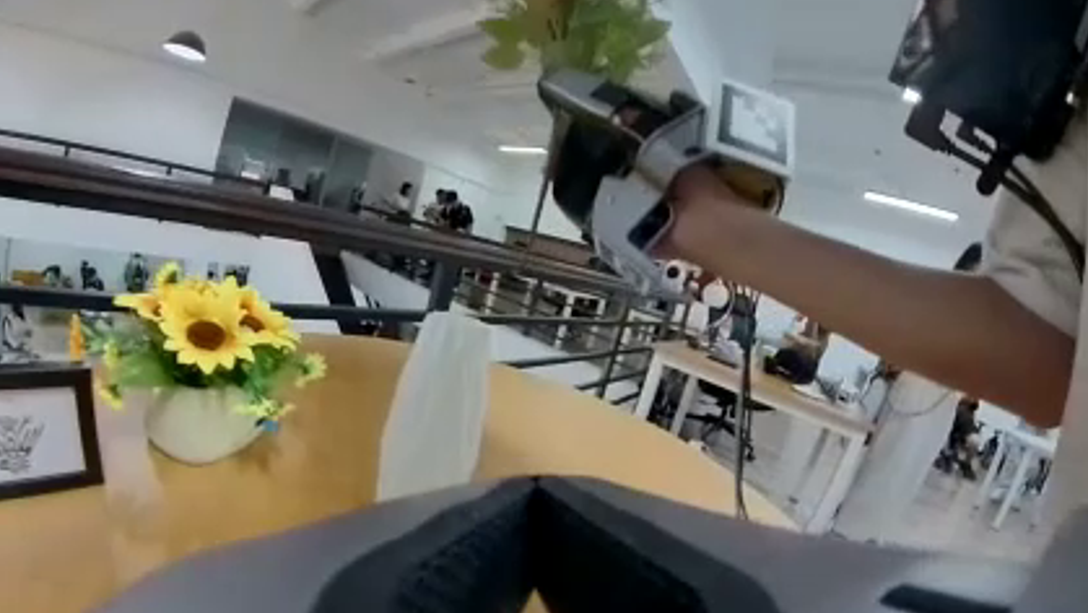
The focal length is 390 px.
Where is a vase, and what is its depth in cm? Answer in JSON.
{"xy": [437, 403], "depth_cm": 25.0}
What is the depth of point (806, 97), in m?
3.311
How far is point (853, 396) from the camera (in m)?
1.445
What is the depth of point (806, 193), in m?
4.861
